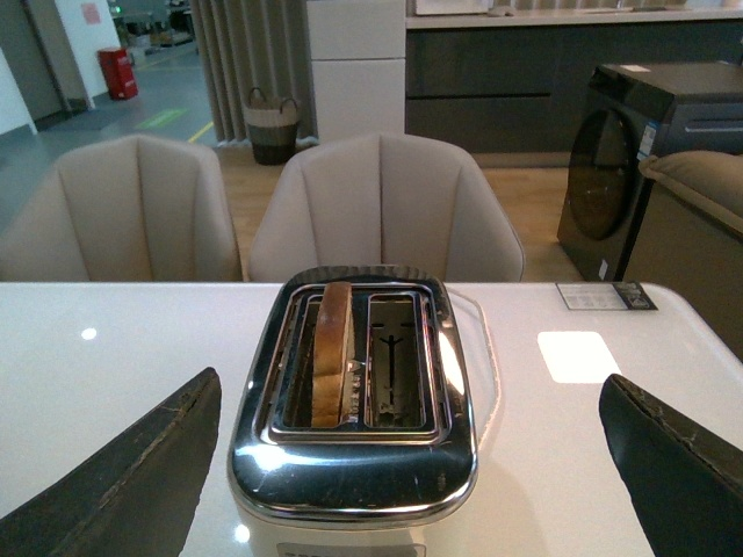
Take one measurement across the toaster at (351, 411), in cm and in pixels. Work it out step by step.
True size ≈ 15.2 cm
Edges: (238, 411), (471, 411)
Size in the image = 471 − 238 = 233 px
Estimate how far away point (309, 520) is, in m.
0.245
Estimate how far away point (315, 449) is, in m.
0.273
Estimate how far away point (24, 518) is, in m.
0.061
